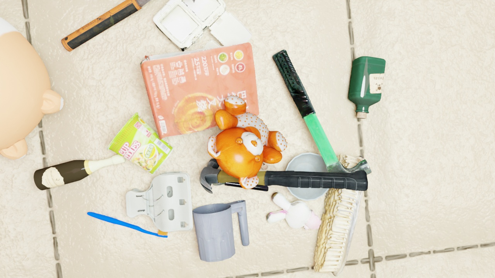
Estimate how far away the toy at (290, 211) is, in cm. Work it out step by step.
Opposite edges: (268, 213), (319, 225)
Real span ≈ 11.8 cm
Span in pixels = sqrt((319 - 268)^2 + (225 - 213)^2) = 52 px
Focal length ≈ 350 px
Distance from the camera = focal length * real span / span in pixels = 350 * 11.8 / 52 = 79.4 cm
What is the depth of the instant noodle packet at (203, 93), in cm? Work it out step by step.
Opposite edges: (148, 98), (255, 83)
Real span ≈ 22.3 cm
Span in pixels = sqrt((255 - 148)^2 + (98 - 83)^2) = 108 px
Distance from the camera = focal length * real span / span in pixels = 350 * 22.3 / 108 = 72.3 cm
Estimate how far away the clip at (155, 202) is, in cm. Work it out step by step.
Opposite edges: (125, 202), (191, 202)
Real span ≈ 14.4 cm
Span in pixels = 191 - 125 = 66 px
Distance from the camera = focal length * real span / span in pixels = 350 * 14.4 / 66 = 76.4 cm
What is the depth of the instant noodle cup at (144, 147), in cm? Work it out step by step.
Opposite edges: (120, 129), (161, 164)
Real span ≈ 11.2 cm
Span in pixels = sqrt((161 - 120)^2 + (164 - 129)^2) = 54 px
Distance from the camera = focal length * real span / span in pixels = 350 * 11.2 / 54 = 72.6 cm
